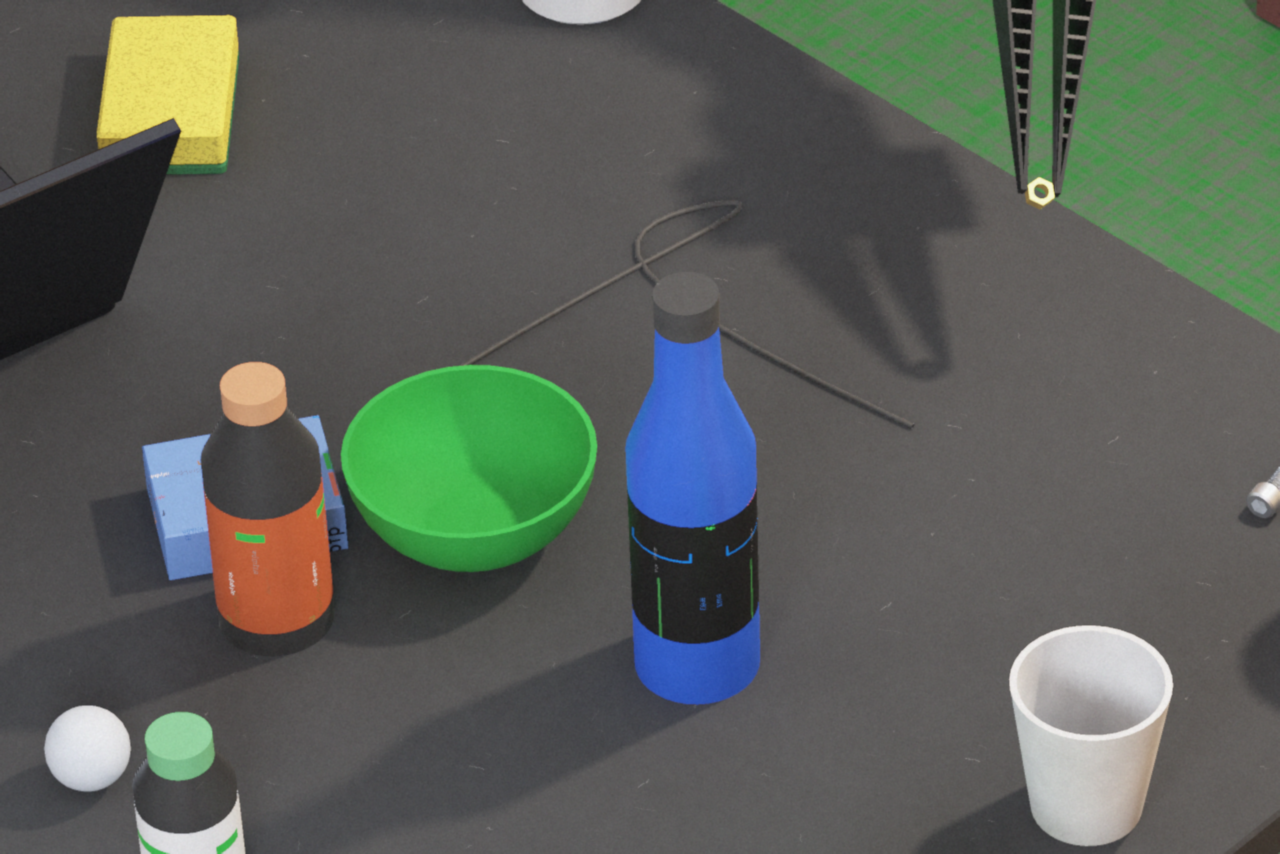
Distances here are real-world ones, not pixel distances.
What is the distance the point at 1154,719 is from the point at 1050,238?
43.9 centimetres

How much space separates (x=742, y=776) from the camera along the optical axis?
8.325 ft

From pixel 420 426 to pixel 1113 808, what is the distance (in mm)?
422

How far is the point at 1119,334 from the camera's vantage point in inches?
108.70

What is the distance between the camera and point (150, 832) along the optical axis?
2.45 metres

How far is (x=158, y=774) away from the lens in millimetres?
2433

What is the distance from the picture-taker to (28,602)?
263.9 cm

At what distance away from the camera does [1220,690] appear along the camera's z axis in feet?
8.43

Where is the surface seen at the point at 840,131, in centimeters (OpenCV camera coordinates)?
(10.7, -15.7, 288.9)

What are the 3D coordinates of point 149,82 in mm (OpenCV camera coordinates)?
(-261, -183, 2892)

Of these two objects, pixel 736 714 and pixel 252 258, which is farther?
pixel 252 258

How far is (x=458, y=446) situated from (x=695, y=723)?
0.708 feet

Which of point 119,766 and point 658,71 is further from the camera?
point 658,71

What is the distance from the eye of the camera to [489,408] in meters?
2.69

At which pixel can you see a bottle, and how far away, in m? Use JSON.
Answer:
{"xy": [692, 510], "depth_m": 2.489}

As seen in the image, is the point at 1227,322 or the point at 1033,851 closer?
the point at 1033,851

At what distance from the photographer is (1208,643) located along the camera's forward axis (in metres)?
2.59

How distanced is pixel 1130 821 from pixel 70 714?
1.619 feet
